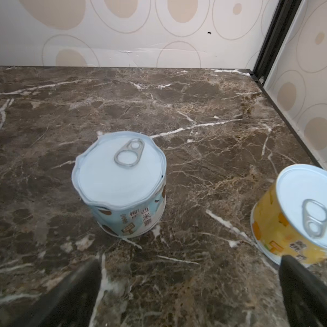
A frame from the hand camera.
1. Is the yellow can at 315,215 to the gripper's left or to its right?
right
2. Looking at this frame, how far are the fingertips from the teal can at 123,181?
roughly 8.5 cm
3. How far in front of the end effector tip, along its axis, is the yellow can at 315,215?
roughly 5.3 cm
